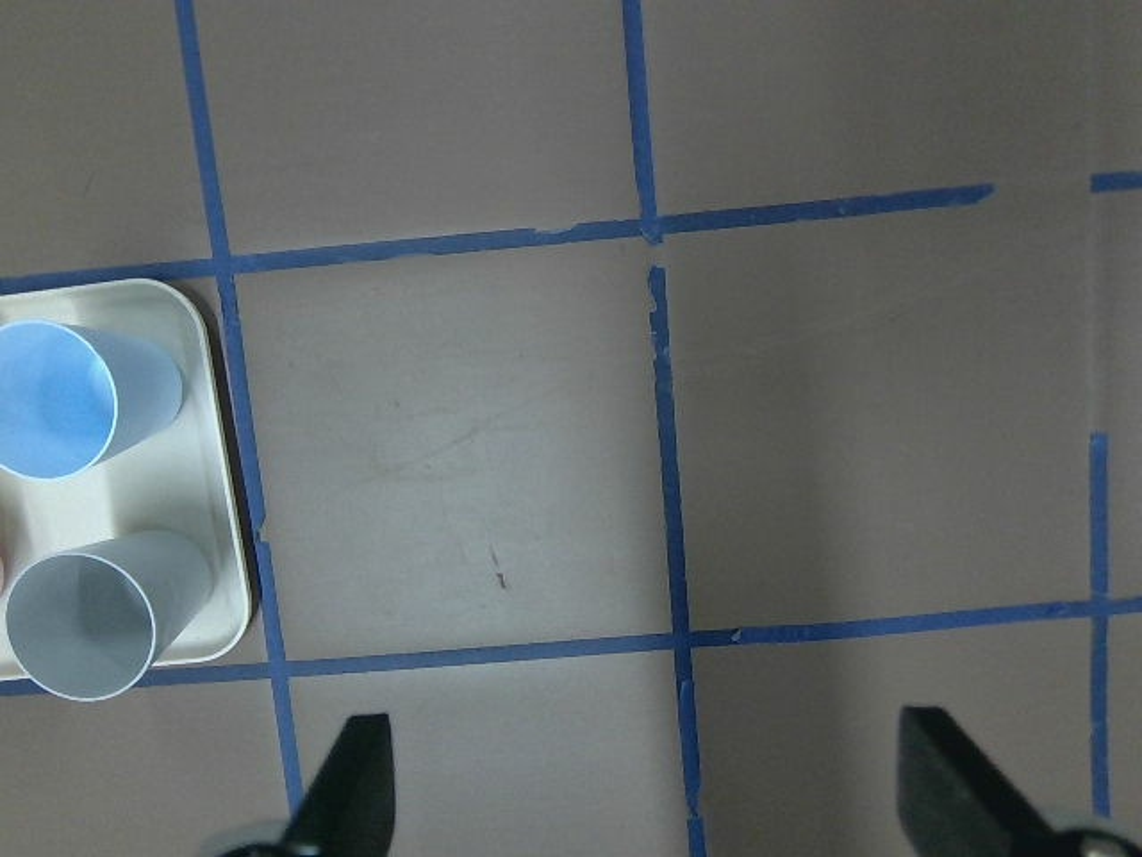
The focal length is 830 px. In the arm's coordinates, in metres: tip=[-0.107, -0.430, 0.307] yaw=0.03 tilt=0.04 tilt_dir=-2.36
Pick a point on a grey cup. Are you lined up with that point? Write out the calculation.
Grey cup: pixel (99, 618)
Where the gripper would land: (615, 456)
Offset right in the picture ≈ -0.294 m
Offset up in the picture ≈ -0.088 m
Picture right, in the arm's axes = (cos(yaw), sin(yaw)) = (cos(0.03), sin(0.03)) = (1.000, 0.030)
Picture up, in the arm's axes = (-sin(yaw), cos(yaw)) = (-0.030, 1.000)
Move = offset right × picture right + offset up × picture up = -0.294 × (1.000, 0.030) + (-0.088) × (-0.030, 1.000) = (-0.291, -0.097) m
Goal = tip + move = (-0.107, -0.430) + (-0.291, -0.097) = (-0.398, -0.527) m
Distance to move = √((-0.291)² + (-0.097)²) = 0.307 m
Lined up (within 0.02 m)? 0.307 ≥ 0.02, so no
